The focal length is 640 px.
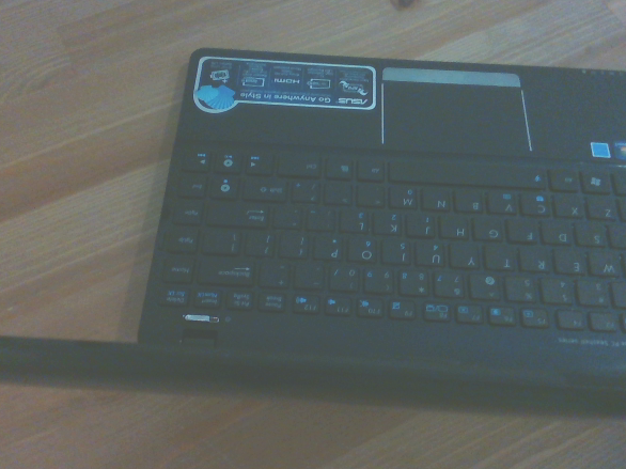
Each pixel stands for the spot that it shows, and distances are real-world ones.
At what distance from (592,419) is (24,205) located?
32.7 cm

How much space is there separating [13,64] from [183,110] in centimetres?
12.3

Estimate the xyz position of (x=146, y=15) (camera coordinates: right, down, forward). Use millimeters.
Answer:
(-113, -149, 442)

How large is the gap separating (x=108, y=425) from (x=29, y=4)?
0.295m

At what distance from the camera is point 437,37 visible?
0.442 meters

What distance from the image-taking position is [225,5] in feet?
1.471

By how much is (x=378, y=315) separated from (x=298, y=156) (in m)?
0.107

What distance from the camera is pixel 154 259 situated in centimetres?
34.4

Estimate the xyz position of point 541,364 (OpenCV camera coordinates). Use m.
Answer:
(0.114, 0.065, 0.327)

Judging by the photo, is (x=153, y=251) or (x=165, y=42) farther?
(x=165, y=42)

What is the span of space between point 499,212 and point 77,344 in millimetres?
238

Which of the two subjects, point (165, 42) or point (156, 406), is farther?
point (165, 42)

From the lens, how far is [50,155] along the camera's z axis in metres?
0.388

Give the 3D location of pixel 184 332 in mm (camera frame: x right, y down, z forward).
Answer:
(-65, 50, 326)

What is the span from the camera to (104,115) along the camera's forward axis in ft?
1.321

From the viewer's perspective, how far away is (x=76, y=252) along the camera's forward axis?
0.360 m

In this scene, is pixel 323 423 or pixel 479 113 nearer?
pixel 323 423

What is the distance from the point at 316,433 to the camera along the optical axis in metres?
0.319

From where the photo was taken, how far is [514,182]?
376 mm

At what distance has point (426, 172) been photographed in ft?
1.237

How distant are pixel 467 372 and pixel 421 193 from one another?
0.104 meters
